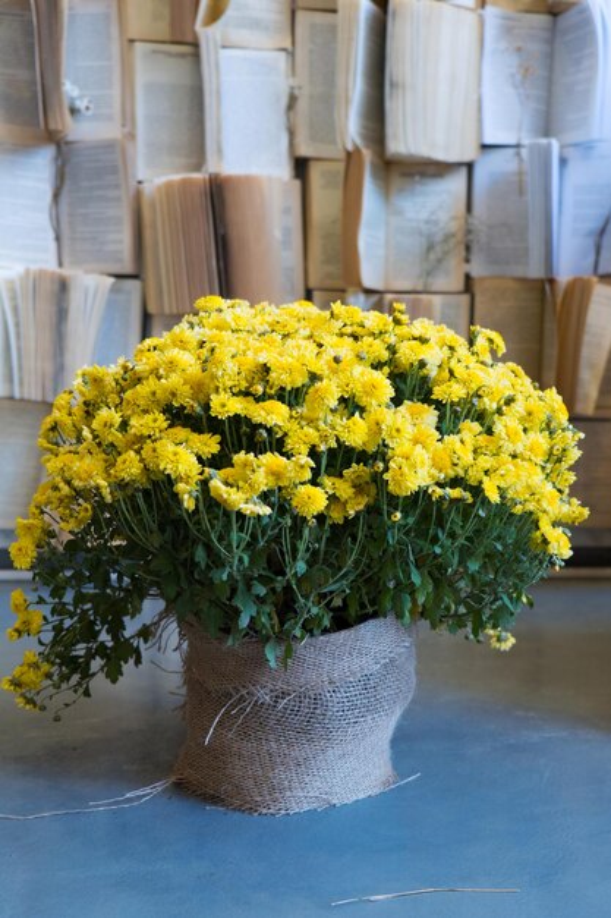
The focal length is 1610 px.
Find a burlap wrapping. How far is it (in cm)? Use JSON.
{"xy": [295, 717], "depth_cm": 155.4}
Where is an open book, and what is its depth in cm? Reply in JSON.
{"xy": [220, 239], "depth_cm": 216.2}
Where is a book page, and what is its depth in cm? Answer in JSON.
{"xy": [315, 85], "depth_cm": 222.4}
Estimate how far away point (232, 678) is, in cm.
154.7
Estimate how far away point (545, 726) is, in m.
1.741
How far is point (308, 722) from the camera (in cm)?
155.7
